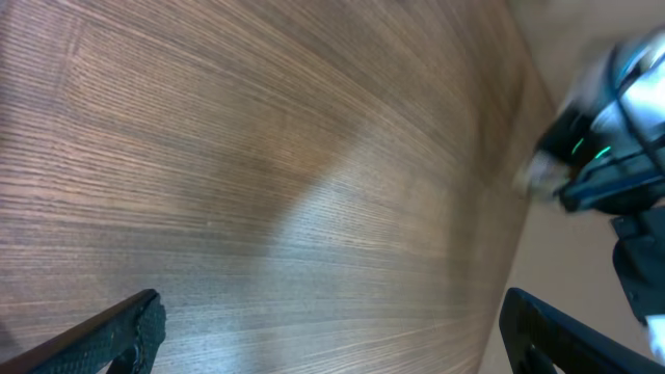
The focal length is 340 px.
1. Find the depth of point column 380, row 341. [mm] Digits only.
442
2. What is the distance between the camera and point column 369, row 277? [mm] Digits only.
391
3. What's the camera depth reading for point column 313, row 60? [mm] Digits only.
268
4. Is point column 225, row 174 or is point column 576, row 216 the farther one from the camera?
point column 576, row 216
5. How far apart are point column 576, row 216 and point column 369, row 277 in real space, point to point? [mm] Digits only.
626
